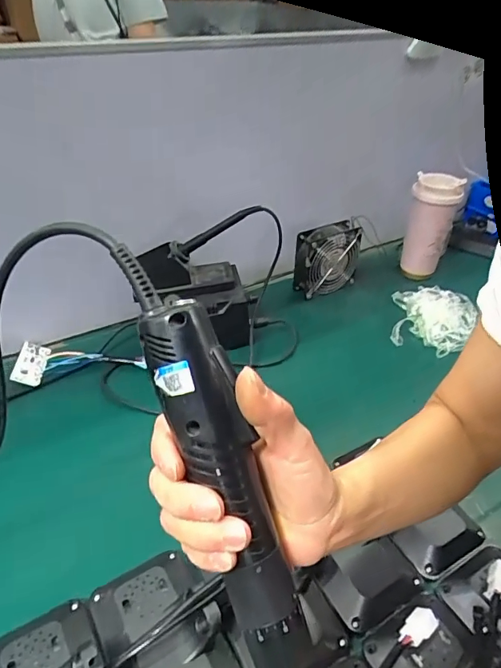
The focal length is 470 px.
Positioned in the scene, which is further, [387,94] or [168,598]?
[387,94]

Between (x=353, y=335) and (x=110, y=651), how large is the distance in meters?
0.551

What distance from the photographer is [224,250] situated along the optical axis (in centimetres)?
73.2

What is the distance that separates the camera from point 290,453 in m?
0.243

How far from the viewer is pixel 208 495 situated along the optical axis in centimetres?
22.6

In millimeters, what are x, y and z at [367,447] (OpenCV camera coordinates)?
(142, 138, 568)

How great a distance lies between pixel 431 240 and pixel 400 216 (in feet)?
0.556

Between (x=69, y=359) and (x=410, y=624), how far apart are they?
551mm

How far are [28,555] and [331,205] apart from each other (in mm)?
743

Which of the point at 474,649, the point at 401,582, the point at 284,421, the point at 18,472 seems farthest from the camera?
the point at 18,472

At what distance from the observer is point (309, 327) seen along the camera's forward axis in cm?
77.5

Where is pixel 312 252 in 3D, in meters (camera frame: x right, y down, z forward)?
(0.107, -0.140, 0.795)

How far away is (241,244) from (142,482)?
0.383 m

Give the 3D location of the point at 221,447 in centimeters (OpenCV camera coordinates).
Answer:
(-1.4, 5.6, 23.2)

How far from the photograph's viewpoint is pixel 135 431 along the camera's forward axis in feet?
1.958

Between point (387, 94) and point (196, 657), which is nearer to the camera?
point (196, 657)

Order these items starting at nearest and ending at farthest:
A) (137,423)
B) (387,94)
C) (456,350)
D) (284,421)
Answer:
(284,421)
(137,423)
(456,350)
(387,94)

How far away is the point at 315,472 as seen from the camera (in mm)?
247

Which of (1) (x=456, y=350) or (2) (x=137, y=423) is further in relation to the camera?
(1) (x=456, y=350)

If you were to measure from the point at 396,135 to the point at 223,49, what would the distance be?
430mm

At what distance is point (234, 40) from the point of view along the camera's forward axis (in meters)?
0.625

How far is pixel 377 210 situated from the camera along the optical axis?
37.88 inches

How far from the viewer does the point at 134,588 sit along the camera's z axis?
1.396 ft
